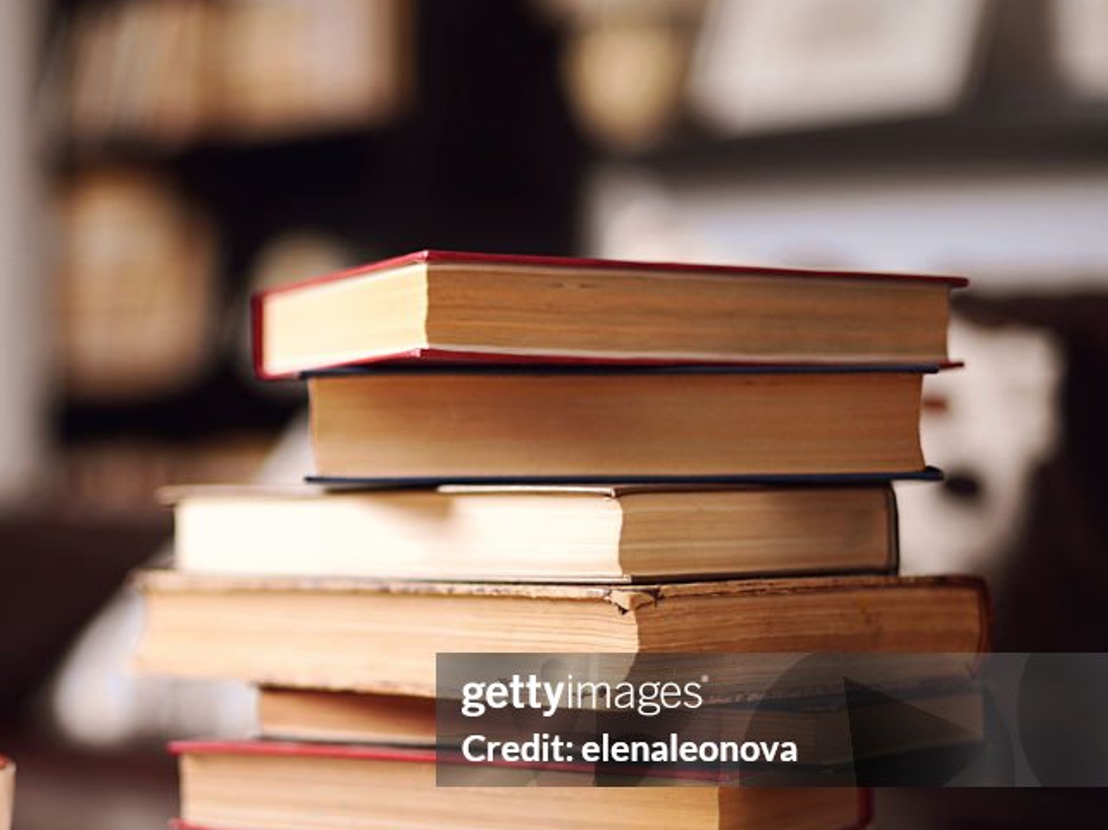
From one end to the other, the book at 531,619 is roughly 25.5cm.
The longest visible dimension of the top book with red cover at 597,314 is 20.6cm.
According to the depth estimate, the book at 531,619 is 86.0cm from the camera.
